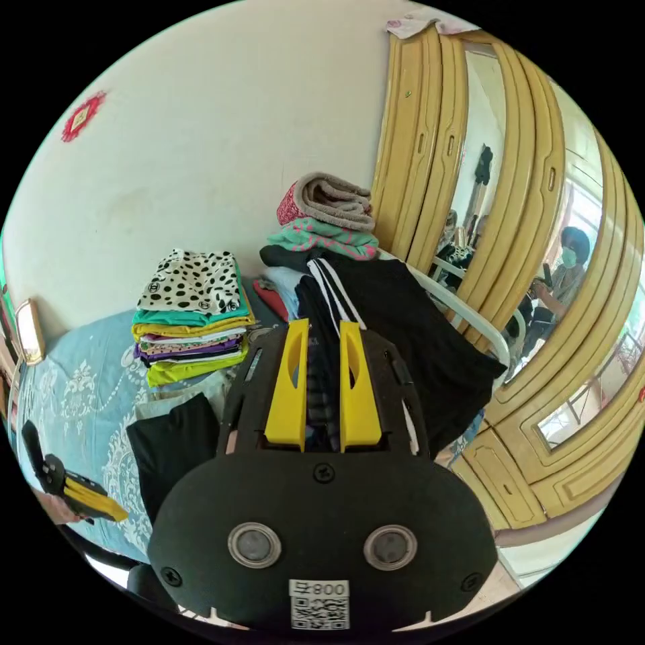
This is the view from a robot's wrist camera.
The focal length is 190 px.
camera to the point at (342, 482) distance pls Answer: around 4.2 centimetres
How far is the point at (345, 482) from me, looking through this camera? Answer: around 4.2 centimetres
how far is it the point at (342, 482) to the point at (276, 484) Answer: around 1.9 centimetres
